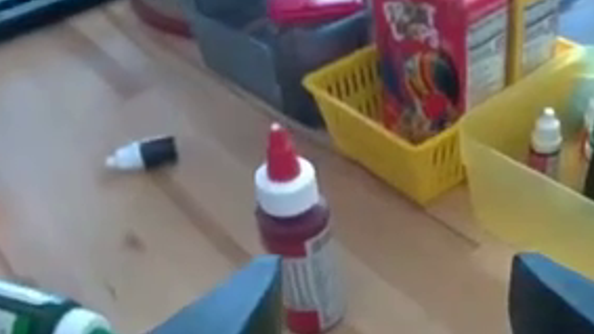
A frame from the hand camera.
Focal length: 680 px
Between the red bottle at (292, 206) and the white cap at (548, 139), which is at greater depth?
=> the white cap
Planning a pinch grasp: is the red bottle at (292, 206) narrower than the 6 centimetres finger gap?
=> yes
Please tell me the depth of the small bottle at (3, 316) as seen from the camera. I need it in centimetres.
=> 34.1 centimetres
